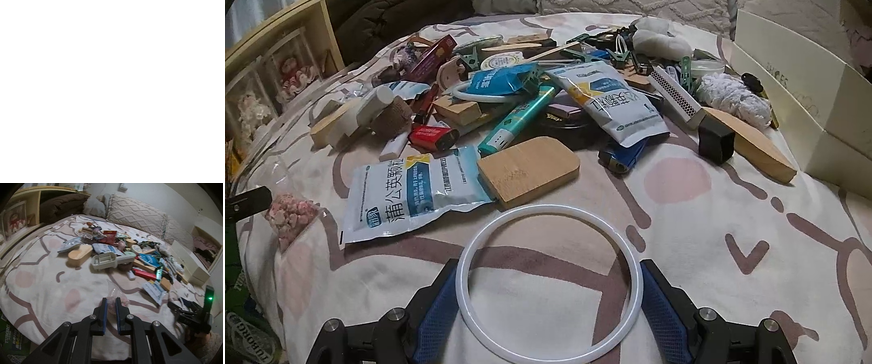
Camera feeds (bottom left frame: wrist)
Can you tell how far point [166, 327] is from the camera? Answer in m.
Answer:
0.140 meters
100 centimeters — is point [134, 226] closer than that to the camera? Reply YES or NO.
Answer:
YES
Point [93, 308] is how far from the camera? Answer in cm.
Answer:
14.2 centimeters
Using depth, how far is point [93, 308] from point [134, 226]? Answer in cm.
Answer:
90.0 centimeters
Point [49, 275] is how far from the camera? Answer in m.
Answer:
0.149 meters
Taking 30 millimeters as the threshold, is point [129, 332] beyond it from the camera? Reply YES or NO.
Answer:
YES
